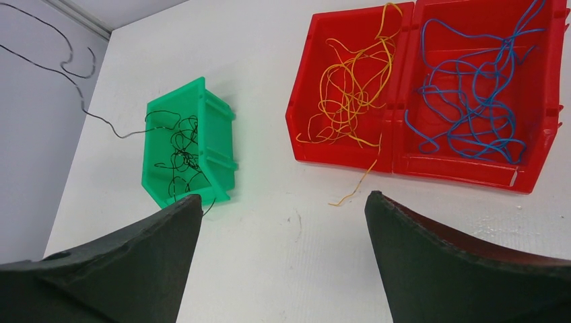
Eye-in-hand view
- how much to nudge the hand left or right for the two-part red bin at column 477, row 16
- 7.6 in right.
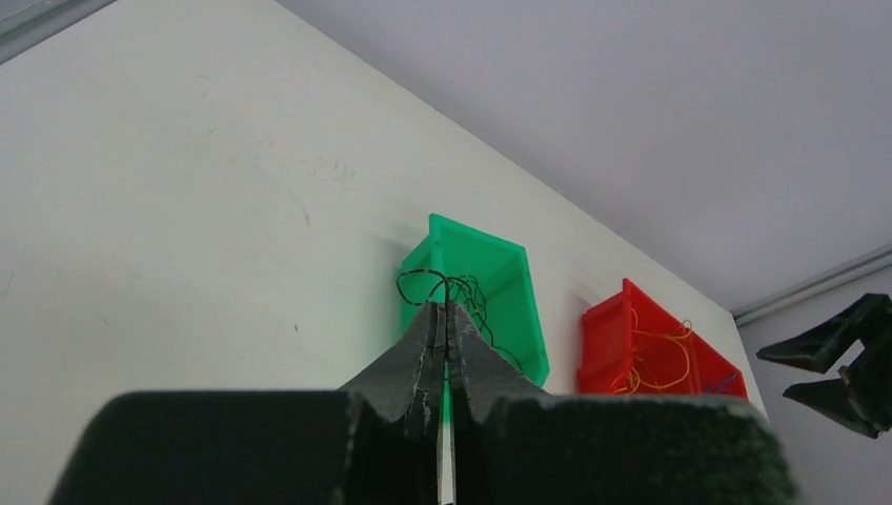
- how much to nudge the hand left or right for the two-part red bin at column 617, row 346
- 7.7 in right.
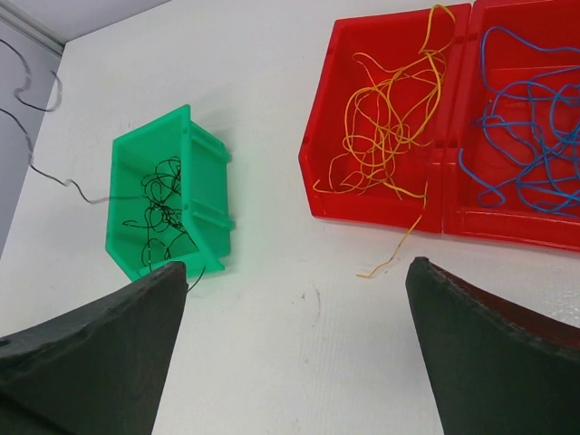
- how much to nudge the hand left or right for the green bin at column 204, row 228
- 3.8 in left.
